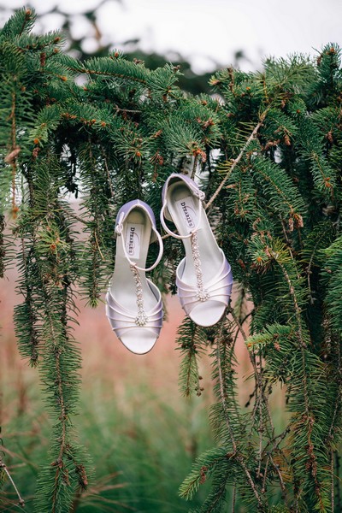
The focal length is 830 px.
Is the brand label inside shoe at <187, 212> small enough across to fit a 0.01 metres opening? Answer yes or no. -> no
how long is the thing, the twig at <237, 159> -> 0.2 metres
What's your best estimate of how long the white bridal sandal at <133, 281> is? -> 0.2 metres
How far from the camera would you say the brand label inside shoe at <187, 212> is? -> 1.3 metres
